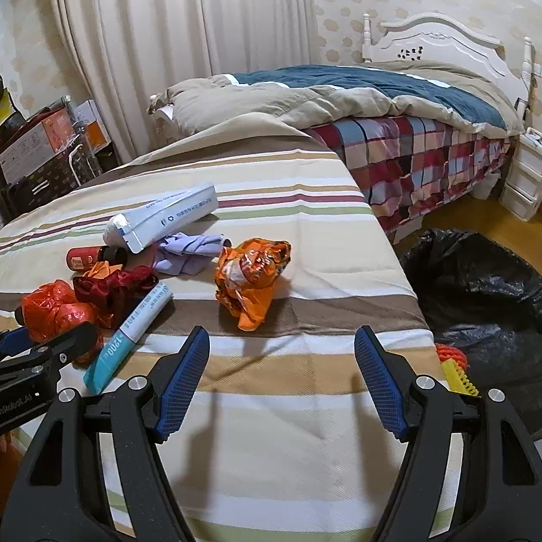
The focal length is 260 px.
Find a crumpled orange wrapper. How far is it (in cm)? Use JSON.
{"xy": [252, 279], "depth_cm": 13.8}
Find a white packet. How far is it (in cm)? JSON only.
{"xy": [167, 220], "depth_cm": 19.9}
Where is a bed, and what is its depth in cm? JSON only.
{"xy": [409, 117], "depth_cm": 57.6}
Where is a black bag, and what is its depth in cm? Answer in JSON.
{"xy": [494, 314], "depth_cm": 27.5}
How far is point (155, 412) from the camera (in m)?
0.065
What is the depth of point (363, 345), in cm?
10.6
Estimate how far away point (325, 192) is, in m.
0.256
